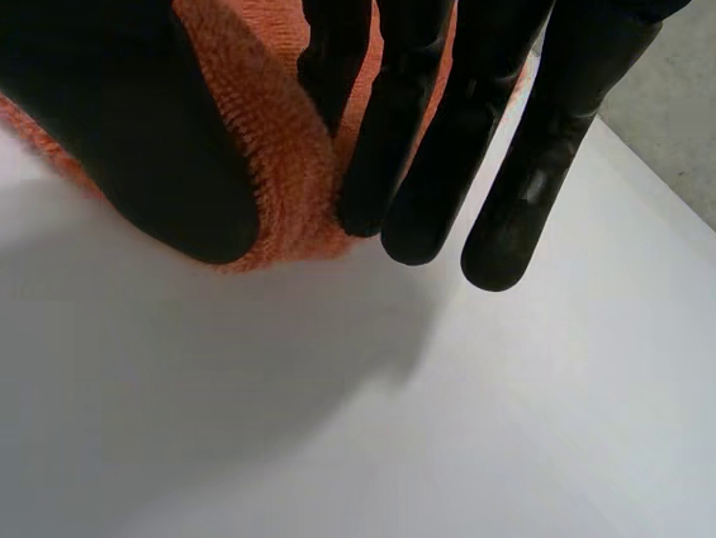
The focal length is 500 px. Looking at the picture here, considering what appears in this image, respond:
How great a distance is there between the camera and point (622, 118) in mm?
591

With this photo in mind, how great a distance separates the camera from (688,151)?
0.570 m

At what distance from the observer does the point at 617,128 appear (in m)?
0.596

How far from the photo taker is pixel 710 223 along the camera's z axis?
0.581 m

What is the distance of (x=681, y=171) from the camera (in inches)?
22.81
